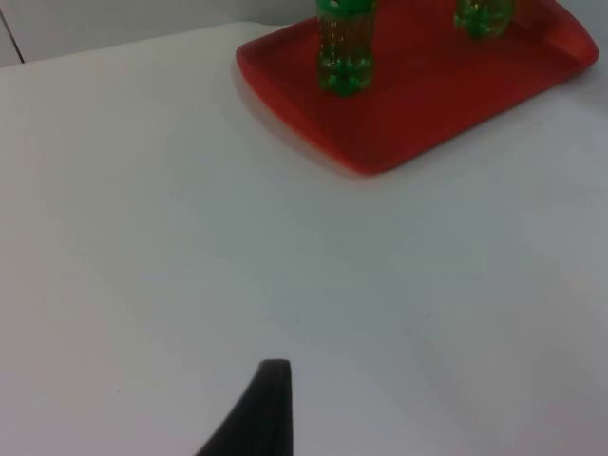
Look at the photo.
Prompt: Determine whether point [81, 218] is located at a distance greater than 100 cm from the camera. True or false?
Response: False.

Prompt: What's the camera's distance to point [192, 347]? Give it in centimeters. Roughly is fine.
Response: 45 cm.

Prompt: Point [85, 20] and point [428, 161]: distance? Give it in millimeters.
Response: 424 mm.

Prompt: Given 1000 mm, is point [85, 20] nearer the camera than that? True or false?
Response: True.

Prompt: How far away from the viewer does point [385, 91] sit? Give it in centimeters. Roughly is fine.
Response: 64 cm.

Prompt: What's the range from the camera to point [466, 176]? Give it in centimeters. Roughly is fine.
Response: 56 cm.

